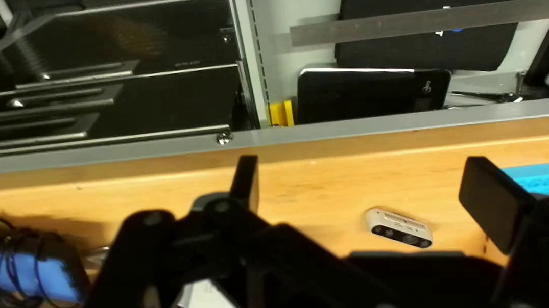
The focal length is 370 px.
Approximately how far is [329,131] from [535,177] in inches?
9.22

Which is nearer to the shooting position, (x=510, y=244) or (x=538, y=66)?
(x=510, y=244)

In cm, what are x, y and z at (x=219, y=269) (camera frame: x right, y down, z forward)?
(-1.7, 3.6, 11.8)

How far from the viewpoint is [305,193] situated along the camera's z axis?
43.9cm

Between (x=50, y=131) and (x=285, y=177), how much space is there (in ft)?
1.099

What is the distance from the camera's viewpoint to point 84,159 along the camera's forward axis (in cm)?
47.5

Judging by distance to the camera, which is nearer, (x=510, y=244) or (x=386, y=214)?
(x=510, y=244)

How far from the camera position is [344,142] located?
436mm

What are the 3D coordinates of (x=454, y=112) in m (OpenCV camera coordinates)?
(0.226, -0.052, 0.460)

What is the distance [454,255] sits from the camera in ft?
0.309

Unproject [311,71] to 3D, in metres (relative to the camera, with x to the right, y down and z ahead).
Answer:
(0.047, -0.104, 0.467)

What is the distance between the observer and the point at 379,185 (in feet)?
1.411

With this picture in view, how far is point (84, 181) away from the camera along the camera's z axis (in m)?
0.441

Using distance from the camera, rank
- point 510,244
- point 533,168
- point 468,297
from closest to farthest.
point 468,297, point 510,244, point 533,168

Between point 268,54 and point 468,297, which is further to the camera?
point 268,54

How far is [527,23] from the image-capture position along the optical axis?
43.6cm

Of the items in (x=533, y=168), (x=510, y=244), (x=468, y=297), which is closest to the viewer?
(x=468, y=297)

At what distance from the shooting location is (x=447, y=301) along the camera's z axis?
79 mm

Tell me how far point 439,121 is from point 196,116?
0.315 m

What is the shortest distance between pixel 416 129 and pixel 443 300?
15.30 inches

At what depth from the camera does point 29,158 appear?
492mm

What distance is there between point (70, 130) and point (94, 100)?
7.9 centimetres

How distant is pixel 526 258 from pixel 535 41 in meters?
0.484
